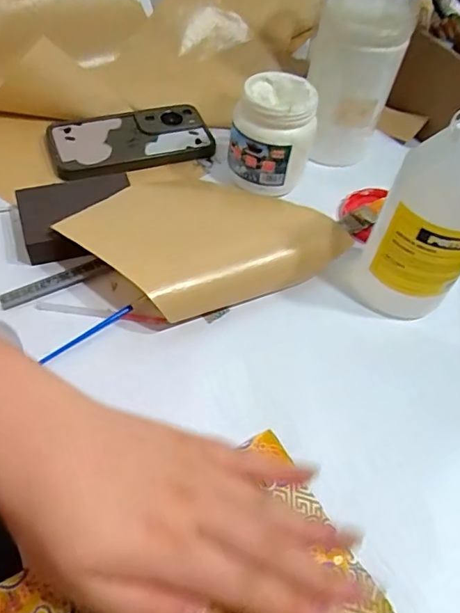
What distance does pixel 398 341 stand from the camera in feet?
1.29

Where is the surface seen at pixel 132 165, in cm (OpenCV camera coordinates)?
(-9.7, -14.0, 48.8)

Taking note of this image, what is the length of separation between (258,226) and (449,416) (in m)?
0.21

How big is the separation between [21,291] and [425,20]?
19.63 inches

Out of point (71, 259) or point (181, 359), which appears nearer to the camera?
point (181, 359)

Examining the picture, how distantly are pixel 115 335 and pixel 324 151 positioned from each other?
295mm

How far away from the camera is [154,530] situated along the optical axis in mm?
226

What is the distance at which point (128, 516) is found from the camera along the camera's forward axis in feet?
0.74

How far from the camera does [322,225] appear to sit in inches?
16.21

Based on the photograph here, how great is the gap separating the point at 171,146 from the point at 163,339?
229 millimetres

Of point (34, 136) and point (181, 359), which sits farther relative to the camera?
point (34, 136)

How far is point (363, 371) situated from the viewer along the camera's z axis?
37.2cm

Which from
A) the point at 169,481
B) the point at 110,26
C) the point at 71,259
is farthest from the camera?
the point at 110,26

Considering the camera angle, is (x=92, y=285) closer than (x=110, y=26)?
Yes

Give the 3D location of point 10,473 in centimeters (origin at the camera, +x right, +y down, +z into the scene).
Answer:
(-10.1, 7.7, 22.7)

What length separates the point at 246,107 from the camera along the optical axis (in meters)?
0.43

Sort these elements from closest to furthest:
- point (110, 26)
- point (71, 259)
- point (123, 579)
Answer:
point (123, 579) < point (71, 259) < point (110, 26)

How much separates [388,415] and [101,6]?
21.27 inches

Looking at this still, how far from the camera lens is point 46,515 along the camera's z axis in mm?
222

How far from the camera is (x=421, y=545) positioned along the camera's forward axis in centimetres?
30.3

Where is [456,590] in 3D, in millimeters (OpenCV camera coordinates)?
(130, 164, 290)

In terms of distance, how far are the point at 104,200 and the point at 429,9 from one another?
40.0 centimetres

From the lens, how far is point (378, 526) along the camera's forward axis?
30.8cm
